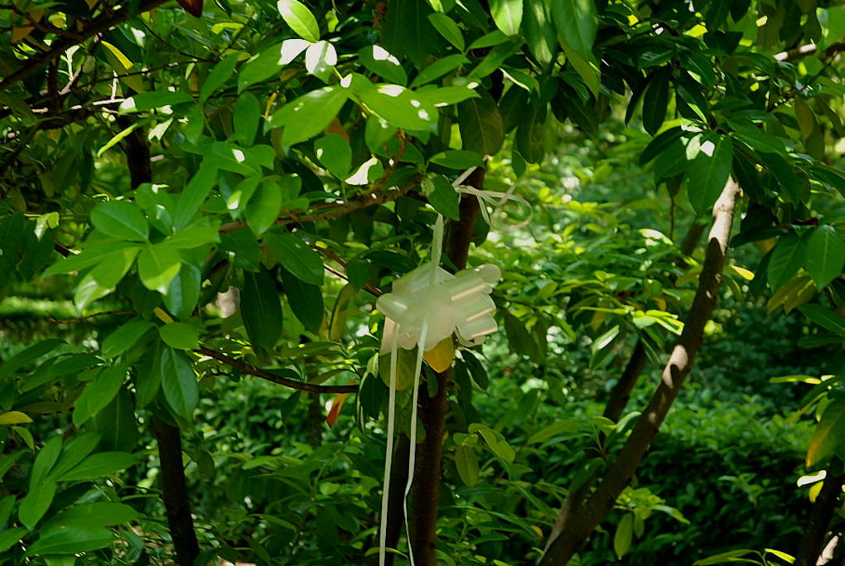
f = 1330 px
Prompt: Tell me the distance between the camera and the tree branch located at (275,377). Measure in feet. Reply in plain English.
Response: From where the picture was taken, the tree branch located at (275,377) is about 6.1 ft away.

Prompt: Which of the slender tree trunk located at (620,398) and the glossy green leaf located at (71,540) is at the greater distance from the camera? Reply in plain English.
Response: Of the slender tree trunk located at (620,398) and the glossy green leaf located at (71,540), the camera is farther from the slender tree trunk.

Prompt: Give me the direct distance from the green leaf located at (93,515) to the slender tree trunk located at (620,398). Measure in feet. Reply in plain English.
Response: The estimated distance from the slender tree trunk located at (620,398) to the green leaf located at (93,515) is 5.4 ft.

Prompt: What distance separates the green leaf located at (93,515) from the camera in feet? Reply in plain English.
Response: Looking through the camera, the green leaf located at (93,515) is about 4.7 ft away.

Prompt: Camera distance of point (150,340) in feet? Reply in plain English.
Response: Relative to the camera, point (150,340) sits at a depth of 4.7 ft.

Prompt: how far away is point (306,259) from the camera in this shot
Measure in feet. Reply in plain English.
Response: The camera is separated from point (306,259) by 4.8 ft.

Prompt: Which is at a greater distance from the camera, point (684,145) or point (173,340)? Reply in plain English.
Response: Of the pair point (684,145) and point (173,340), the one farther out is point (684,145).

